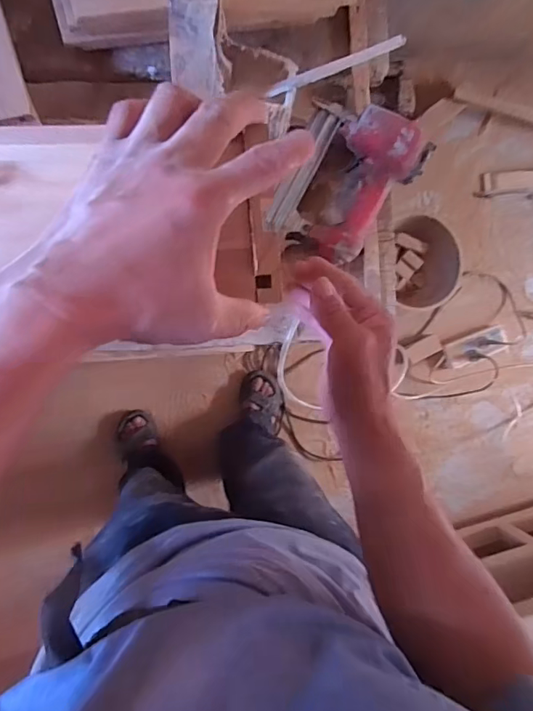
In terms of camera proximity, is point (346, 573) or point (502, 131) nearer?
point (346, 573)

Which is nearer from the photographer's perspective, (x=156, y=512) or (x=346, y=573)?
(x=346, y=573)

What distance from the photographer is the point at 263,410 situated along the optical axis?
4.485 feet

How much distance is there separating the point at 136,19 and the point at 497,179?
126.9 centimetres

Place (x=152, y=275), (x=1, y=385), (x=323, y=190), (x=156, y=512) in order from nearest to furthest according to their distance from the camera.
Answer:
(x=1, y=385), (x=152, y=275), (x=156, y=512), (x=323, y=190)

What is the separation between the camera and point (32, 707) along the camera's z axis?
0.975 ft

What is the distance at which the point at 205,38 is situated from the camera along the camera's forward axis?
0.52 m

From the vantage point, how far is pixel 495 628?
342 mm

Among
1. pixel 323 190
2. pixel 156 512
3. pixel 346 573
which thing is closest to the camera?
pixel 346 573

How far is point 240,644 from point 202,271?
0.734 ft

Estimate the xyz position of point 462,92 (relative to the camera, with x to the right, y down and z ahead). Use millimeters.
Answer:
(567, -760, 1385)

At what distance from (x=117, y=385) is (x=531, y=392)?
1.30 meters

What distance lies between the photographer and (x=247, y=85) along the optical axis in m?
0.66

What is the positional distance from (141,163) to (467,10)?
1.32 metres

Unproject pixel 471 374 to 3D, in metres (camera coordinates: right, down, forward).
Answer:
(0.628, 0.059, 1.464)

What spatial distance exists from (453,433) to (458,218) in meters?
0.68

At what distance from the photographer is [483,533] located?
4.471 feet

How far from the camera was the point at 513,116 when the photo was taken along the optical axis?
144.7cm

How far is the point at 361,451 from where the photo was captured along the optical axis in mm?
386

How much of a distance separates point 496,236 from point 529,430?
630mm

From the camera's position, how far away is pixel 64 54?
2.066 feet

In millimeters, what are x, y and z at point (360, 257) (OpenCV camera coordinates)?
(137, -142, 695)

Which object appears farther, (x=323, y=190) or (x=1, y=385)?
(x=323, y=190)
